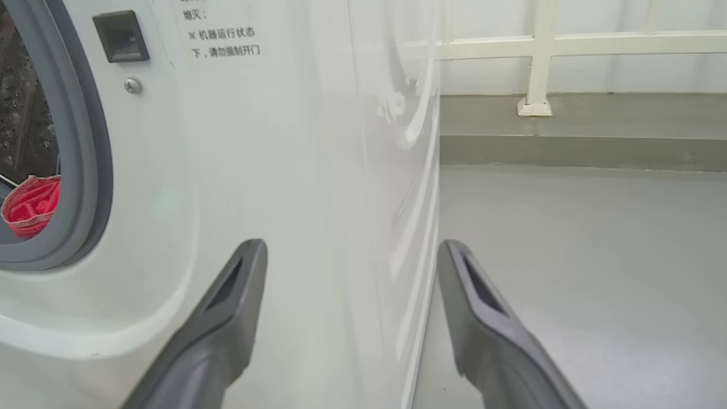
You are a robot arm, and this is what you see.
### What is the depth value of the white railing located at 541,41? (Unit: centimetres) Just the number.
85.9

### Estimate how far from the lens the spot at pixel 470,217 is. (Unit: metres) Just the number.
0.800

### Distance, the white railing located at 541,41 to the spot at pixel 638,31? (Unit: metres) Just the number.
0.208

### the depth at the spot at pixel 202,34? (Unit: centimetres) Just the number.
14.8

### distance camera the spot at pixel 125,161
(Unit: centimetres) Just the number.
22.1

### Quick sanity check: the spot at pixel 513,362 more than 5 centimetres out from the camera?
Yep

